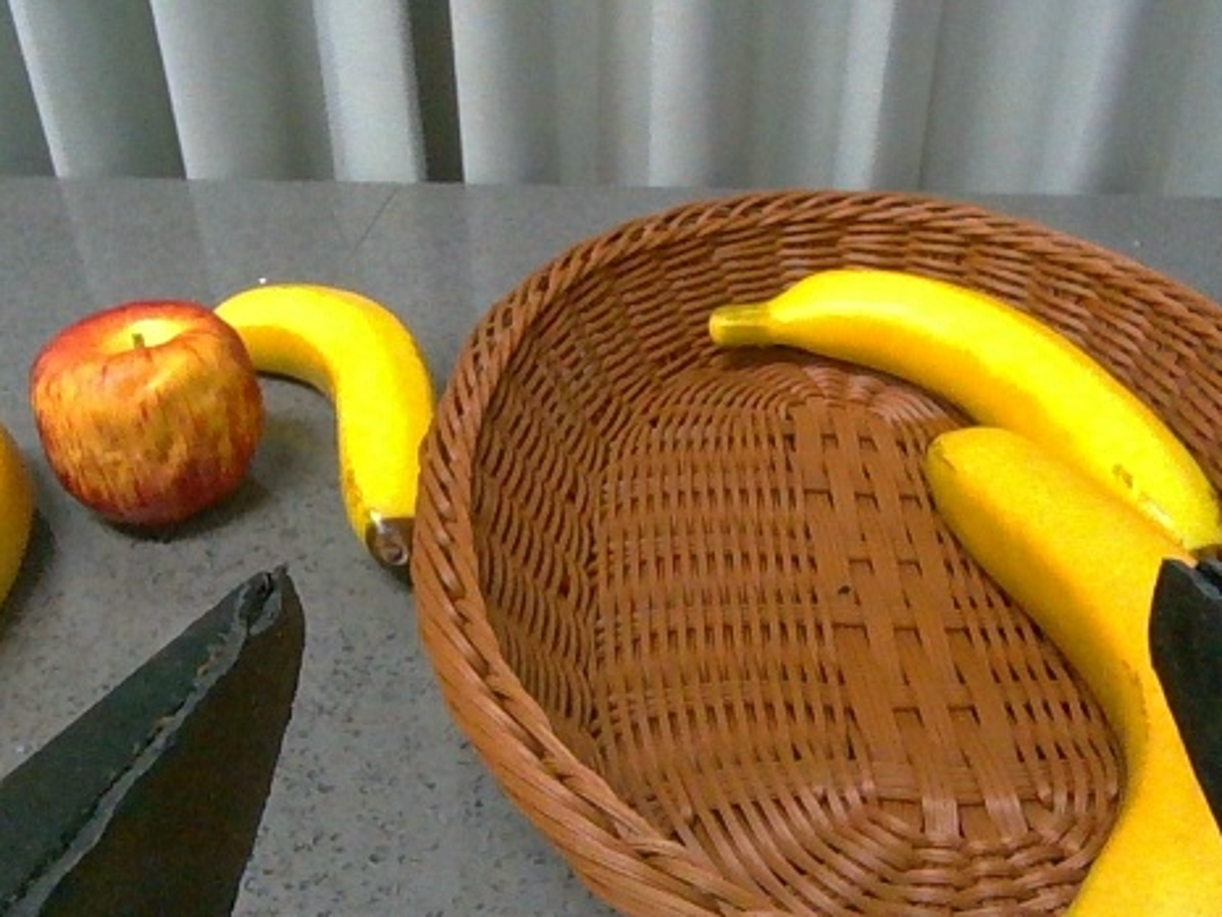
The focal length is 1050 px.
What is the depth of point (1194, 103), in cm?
62.8
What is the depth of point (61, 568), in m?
0.335
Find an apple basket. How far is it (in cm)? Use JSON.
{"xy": [721, 652], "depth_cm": 28.8}
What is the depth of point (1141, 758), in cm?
22.6
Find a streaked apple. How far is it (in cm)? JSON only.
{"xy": [143, 390], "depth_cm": 32.6}
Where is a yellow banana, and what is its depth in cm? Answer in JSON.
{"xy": [329, 337], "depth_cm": 39.5}
